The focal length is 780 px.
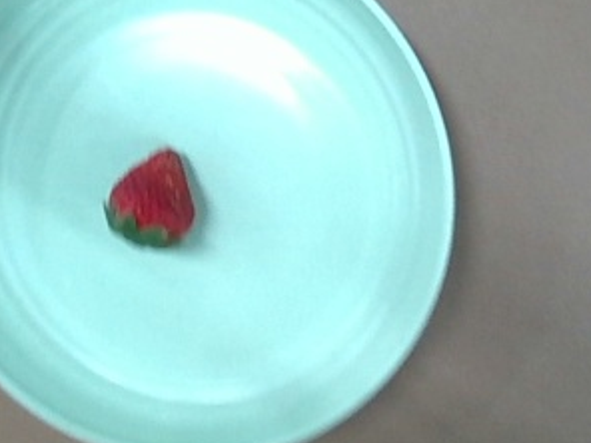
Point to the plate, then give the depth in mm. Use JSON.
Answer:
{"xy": [294, 314], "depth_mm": 298}

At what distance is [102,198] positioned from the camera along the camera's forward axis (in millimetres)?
303

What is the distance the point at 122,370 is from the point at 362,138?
0.131m

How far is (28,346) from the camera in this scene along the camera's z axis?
1.000 ft

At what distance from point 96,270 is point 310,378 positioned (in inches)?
3.69

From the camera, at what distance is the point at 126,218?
0.275 m

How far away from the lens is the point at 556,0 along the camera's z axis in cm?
27.3

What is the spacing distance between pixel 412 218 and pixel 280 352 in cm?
7.3

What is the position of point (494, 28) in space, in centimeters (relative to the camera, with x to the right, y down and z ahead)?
(7.2, -7.0, 27.8)

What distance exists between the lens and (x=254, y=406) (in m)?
0.298

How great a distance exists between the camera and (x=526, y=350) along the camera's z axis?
293 millimetres

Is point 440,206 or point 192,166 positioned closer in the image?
point 440,206

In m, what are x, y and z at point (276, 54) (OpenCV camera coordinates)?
(-0.007, -0.061, 0.286)

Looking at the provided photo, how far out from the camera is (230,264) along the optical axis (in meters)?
0.300

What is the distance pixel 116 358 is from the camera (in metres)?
0.309

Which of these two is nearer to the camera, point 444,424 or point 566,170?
point 566,170
